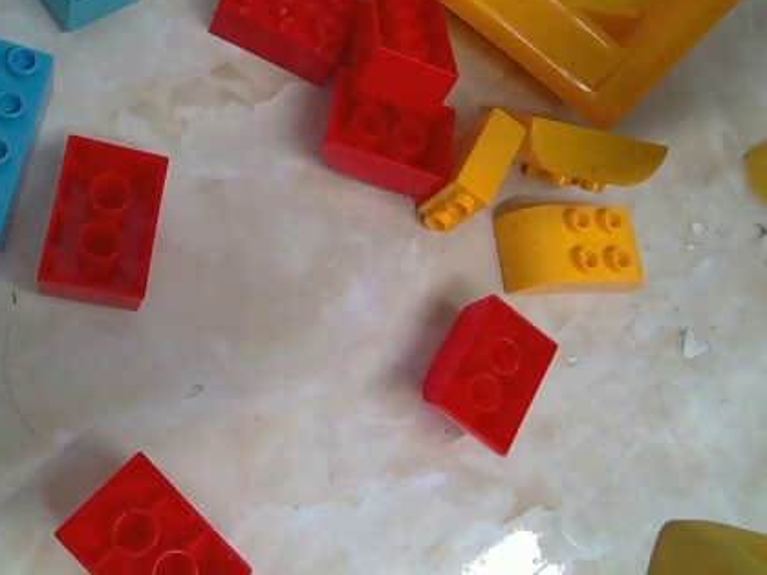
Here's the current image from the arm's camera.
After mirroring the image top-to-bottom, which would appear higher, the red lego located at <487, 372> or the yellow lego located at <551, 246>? The red lego
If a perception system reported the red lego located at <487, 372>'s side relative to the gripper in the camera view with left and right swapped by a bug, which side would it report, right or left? Left
